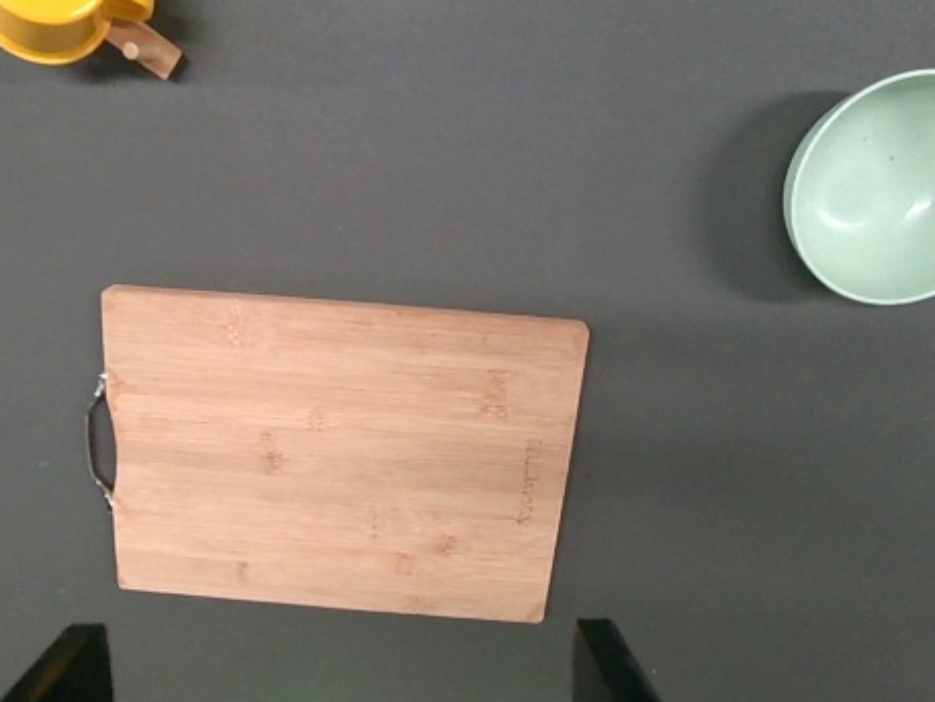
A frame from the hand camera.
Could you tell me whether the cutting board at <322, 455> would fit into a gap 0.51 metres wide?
Yes

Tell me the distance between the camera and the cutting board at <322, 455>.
Roughly 0.569 metres

